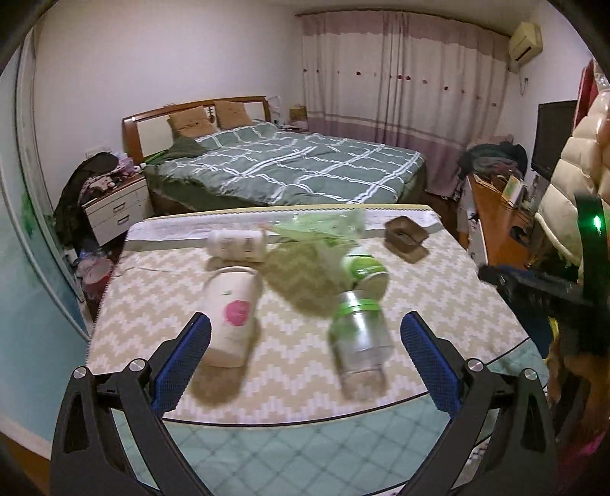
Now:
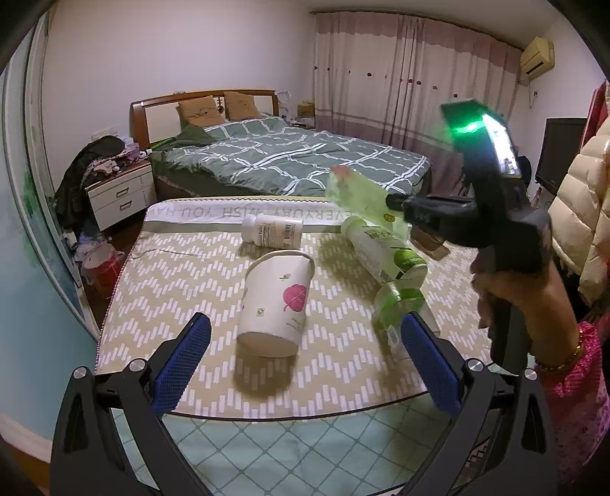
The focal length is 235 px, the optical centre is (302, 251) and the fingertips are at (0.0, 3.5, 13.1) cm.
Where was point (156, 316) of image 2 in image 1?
[131, 329]
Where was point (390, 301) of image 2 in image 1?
[342, 313]
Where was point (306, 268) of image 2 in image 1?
[249, 284]
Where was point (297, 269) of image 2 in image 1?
[239, 286]
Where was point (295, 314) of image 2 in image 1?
[235, 329]
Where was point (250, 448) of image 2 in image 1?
[200, 449]
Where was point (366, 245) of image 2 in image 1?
[326, 254]
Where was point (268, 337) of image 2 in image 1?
[212, 350]
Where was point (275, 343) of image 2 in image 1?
[219, 355]
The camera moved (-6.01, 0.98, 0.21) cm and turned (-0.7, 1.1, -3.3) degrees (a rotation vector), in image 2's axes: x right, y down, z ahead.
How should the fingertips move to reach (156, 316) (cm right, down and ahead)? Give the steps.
In image 1: (131, 329)
Lens distortion: too large to triangulate
Depth by eye ≈ 22.3 cm
Right of the camera ≈ -16.7 cm
Down from the camera ≈ 7.4 cm
Offset = (right, down, depth) − fingertips = (-16.7, 7.4, 22.3) − (0.0, 3.5, 13.1) = (-16.7, 3.9, 9.2) cm
Between the fingers? no
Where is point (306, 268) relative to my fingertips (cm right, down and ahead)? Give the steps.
In image 1: (249, 284)
Lens distortion: small
Without the rotation = (249, 284) rotated by (0.7, -1.1, 3.3) degrees = (243, 278)
Shift in x = 243 − 306 = -63 px
Pixels from centre = 243 − 302 = -59 px
Depth = (focal length × move right − pixels from centre × move ahead) ÷ shift = (235 × (-6.01) − (-59) × 0.21) ÷ (-63) = (-1412.35 − (-12.39)) ÷ (-63) = -1399.96 ÷ (-63) = 22.2 cm
Right of the camera = (x − centre x) × depth ÷ focal length = (306 − 302) × 22.2 ÷ 235 = 0.4 cm
Down from the camera = (y − centre y) × depth ÷ focal length = (268 − 251) × 22.2 ÷ 235 = 1.6 cm
Offset = (right, down, depth) − fingertips = (0.4, 1.6, 22.2) − (0.0, 3.5, 13.1) = (0.4, -1.9, 9.1) cm
Between the fingers? no
